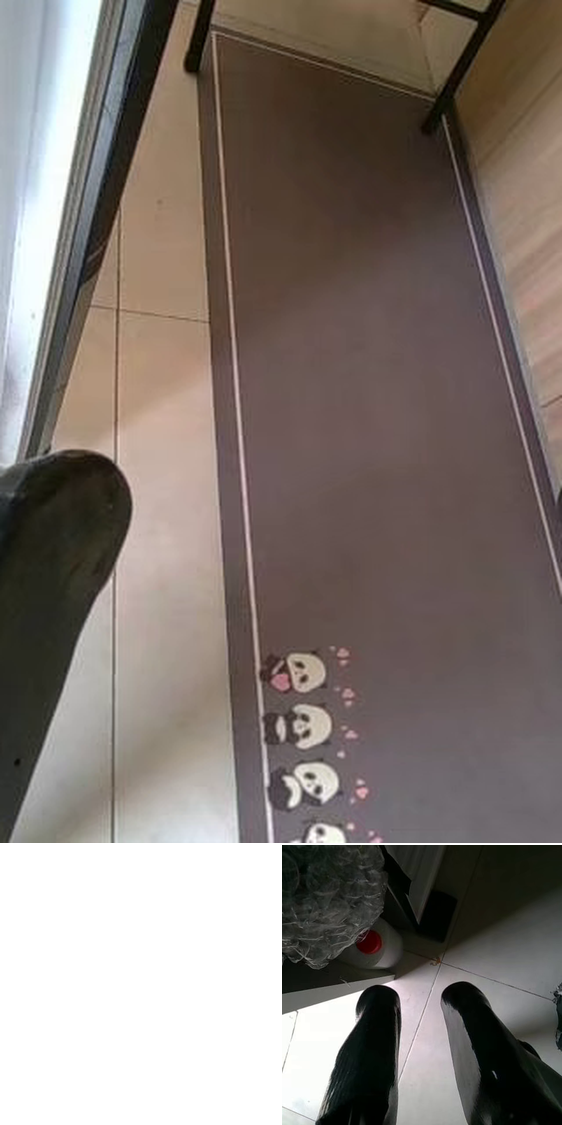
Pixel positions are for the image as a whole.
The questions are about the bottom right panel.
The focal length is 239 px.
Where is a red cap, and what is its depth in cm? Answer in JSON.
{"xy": [374, 948], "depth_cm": 40.9}
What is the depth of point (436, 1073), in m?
0.657
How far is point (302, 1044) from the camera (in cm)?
72.3
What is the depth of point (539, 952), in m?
0.590
